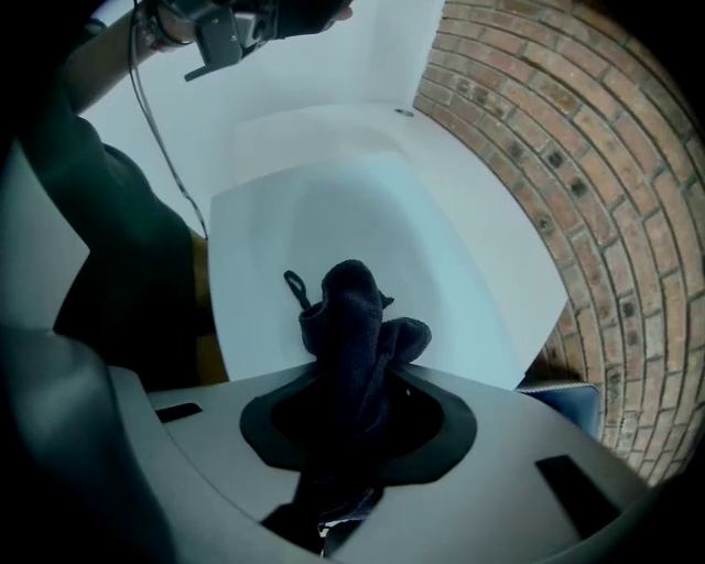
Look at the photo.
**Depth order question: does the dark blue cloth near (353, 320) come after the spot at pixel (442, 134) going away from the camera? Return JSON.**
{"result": false}

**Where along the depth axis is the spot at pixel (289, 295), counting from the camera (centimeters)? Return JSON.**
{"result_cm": 12.5}

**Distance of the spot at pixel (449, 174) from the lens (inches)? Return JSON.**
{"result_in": 11.3}

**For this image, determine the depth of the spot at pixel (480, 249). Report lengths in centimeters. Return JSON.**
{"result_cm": 23.0}

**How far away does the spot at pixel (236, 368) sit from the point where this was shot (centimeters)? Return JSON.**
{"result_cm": 10.1}

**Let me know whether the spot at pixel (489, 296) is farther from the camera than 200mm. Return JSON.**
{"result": false}

